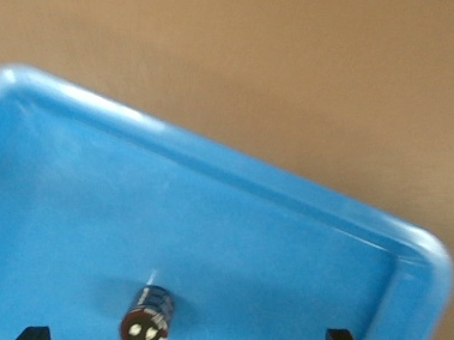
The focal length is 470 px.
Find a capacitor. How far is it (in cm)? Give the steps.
Pixel: (145, 326)
Endpoints: (127, 312), (169, 326)
Size in the image = √((169 − 127)² + (326 − 312)²) = 44 px
Actual size ≈ 2.7 cm
Depth = focal length × actual size / size in the image = 470 × 2.7 / 44 = 28.8 cm
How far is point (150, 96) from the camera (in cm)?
31.3
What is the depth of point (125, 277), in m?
0.33
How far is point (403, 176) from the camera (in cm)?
31.9
